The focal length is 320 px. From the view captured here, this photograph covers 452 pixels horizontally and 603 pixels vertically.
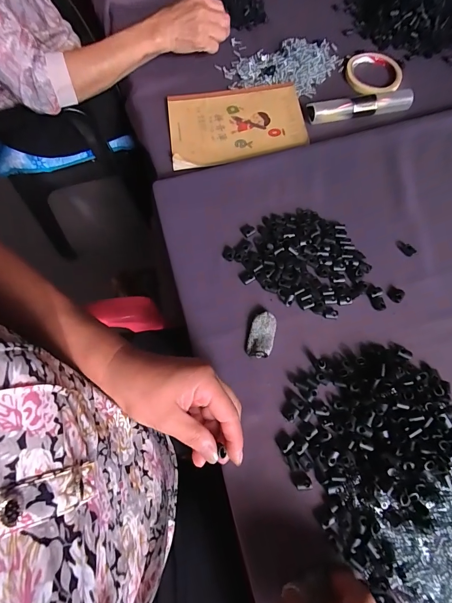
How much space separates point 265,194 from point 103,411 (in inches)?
12.84

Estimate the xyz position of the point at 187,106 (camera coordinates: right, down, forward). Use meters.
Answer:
(-0.064, -0.322, 0.521)

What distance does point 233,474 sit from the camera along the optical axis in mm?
303

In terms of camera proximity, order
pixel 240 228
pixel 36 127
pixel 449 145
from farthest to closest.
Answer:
1. pixel 36 127
2. pixel 449 145
3. pixel 240 228

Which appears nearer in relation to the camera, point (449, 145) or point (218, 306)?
point (218, 306)

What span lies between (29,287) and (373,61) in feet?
2.158

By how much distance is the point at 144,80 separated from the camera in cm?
56.9

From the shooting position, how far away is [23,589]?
0.153m

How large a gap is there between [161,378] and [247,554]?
0.569 ft

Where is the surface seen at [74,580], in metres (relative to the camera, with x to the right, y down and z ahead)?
(-0.082, 0.151, 0.171)

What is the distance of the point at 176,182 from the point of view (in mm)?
439

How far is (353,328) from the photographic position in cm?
35.8

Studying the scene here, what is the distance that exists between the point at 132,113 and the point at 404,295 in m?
0.519

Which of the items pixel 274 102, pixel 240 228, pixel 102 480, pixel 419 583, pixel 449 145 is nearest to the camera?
pixel 102 480

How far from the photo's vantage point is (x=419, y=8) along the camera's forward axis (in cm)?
55.9

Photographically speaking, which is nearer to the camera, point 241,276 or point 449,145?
point 241,276

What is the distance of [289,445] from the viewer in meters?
0.311

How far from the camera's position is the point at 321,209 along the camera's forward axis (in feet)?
1.350

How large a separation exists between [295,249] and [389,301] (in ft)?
0.409

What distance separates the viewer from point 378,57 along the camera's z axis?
0.552 meters

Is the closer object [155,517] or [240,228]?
[155,517]

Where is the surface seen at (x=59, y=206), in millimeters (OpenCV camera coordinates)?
(-560, -320, 1062)

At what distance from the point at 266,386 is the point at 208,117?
1.397 feet
